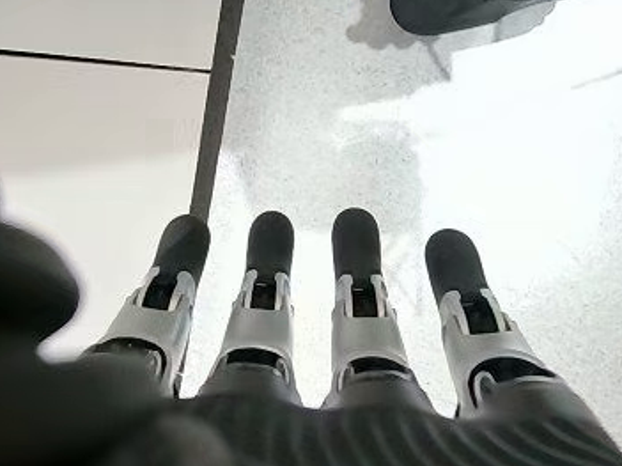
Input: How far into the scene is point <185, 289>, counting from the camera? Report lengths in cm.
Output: ~11.3 centimetres.
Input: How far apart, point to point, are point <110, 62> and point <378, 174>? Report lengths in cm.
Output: ~30.6 centimetres.
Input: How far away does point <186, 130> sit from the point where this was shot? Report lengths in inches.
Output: ~19.2 inches.
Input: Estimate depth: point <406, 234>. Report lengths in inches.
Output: ~22.7 inches.
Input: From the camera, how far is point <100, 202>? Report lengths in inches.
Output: ~15.4 inches.
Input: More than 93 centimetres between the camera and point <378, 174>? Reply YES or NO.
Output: NO.
